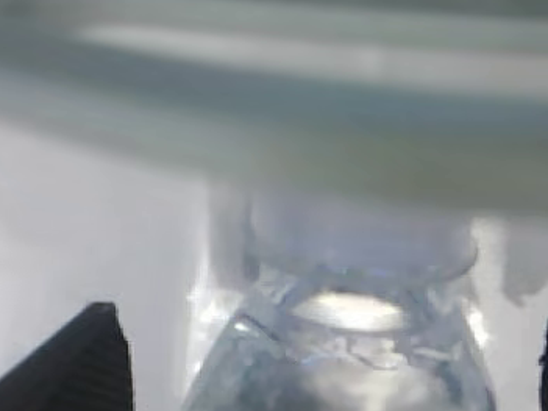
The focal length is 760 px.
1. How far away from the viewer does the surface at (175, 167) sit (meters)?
approximately 0.139 m
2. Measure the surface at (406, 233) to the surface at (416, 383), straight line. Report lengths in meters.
approximately 0.029 m
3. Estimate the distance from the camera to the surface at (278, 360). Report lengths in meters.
approximately 0.146 m
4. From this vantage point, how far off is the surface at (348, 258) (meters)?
approximately 0.139 m
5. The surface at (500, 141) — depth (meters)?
approximately 0.128 m
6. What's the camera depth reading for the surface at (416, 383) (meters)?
approximately 0.143 m
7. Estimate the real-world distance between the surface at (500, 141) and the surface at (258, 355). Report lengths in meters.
approximately 0.060 m
